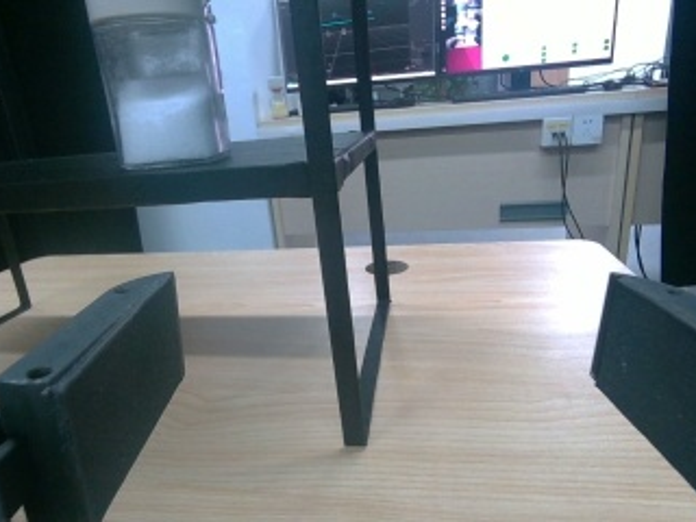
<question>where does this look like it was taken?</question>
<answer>an office or lab</answer>
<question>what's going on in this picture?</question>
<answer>a robot gripper's two dark jaws are open over a wooden table, with a black metal rack holding a clear jar of white stuff and some monitors in the background.</answer>
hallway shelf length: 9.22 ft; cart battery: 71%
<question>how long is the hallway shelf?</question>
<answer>the hallway shelf is 9.22 ft long.</answer>
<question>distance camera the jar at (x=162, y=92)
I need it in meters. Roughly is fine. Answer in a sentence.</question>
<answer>Judging by eye, the jar at (x=162, y=92) is 0.2 metres from the camera.</answer>
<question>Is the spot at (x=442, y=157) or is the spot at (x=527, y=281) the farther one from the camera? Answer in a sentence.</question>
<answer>Measured from the camera, the farther of the spot at (x=442, y=157) and the spot at (x=527, y=281) is the spot at (x=442, y=157).</answer>
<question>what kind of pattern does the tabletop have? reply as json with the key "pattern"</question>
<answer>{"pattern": "light wood grain"}</answer>
